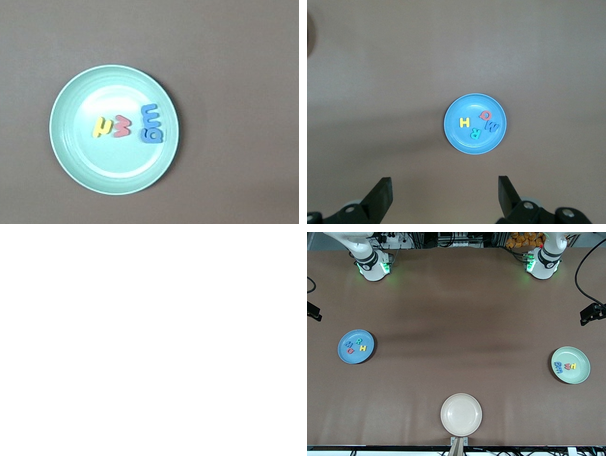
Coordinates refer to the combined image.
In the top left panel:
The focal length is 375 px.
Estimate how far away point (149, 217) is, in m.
0.617
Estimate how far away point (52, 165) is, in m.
0.609
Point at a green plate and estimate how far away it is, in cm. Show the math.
Pixel: (86, 161)
Edge pixels: (49, 130), (178, 130)
Size in the image = 178 - 49 = 129 px
Real size ≈ 20.1 cm
Distance = focal length * real size / size in the image = 375 * 20.1 / 129 = 58.4 cm
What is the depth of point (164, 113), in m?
0.581
